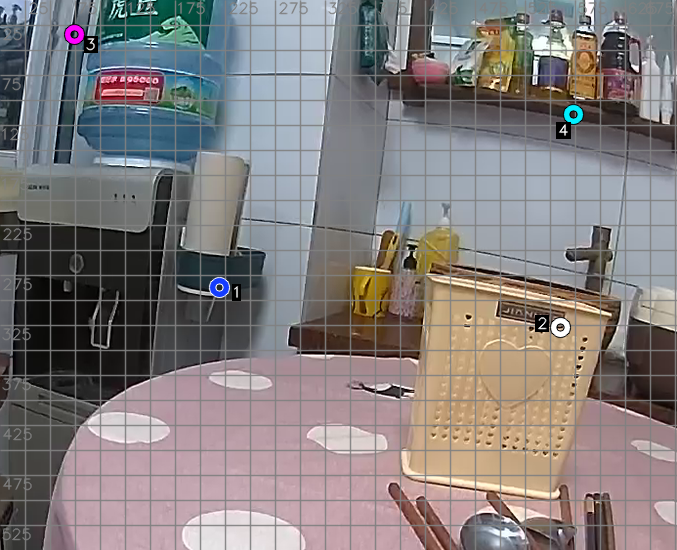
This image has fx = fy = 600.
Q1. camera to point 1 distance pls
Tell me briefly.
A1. Point 1 sits 973mm from the camera.

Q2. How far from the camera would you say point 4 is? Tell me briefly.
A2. Point 4 has a depth from the camera of 1301mm.

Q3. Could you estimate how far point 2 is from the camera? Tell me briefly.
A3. From where the picture was taken, point 2 is about 426mm away.

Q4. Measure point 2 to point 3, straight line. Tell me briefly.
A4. The segment joining point 2 and point 3 has a length of 1134mm.

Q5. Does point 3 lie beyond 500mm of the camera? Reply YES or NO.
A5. YES

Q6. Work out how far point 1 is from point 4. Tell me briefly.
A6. The distance of point 1 from point 4 is about 911mm.

